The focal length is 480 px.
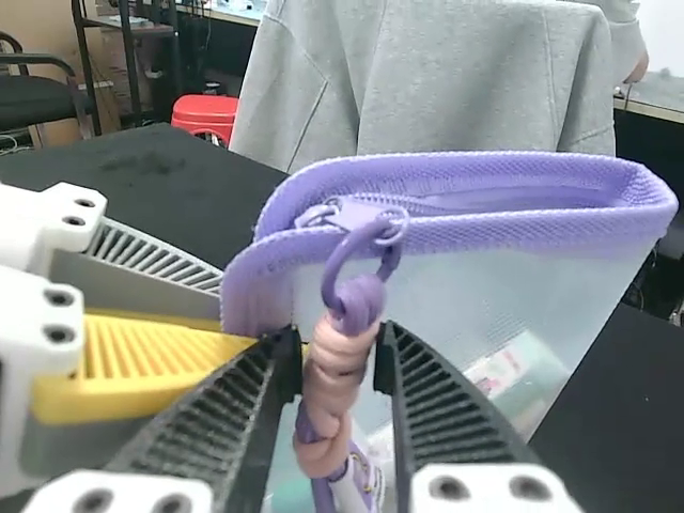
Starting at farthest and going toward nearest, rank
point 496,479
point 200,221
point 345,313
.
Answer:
point 200,221
point 345,313
point 496,479

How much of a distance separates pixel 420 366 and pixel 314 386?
0.099ft

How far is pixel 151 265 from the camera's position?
0.462ft

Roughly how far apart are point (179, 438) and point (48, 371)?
0.03 meters

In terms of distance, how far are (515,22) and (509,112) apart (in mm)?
96

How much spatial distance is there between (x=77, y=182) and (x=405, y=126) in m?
0.40

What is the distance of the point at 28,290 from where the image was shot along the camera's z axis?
0.299 feet

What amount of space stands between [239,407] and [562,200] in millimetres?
119

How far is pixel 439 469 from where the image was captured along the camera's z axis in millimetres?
79

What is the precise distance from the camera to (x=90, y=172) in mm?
569

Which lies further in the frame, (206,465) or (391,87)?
(391,87)

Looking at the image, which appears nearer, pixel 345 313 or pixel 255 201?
pixel 345 313

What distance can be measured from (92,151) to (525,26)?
53.6cm

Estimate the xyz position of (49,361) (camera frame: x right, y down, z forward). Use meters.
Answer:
(-0.049, 0.019, 0.084)

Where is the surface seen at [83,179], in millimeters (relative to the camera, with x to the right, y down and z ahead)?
(-287, -80, 556)

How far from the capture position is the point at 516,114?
568mm

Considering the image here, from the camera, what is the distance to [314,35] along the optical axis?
0.66 m

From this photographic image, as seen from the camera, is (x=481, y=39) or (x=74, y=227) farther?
(x=481, y=39)

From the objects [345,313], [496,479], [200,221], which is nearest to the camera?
[496,479]

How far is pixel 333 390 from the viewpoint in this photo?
0.12m

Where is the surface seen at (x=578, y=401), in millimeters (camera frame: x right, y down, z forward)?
(162, 101, 326)

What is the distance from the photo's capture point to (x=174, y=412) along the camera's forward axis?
0.289 feet

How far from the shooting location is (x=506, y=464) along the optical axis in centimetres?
8.2
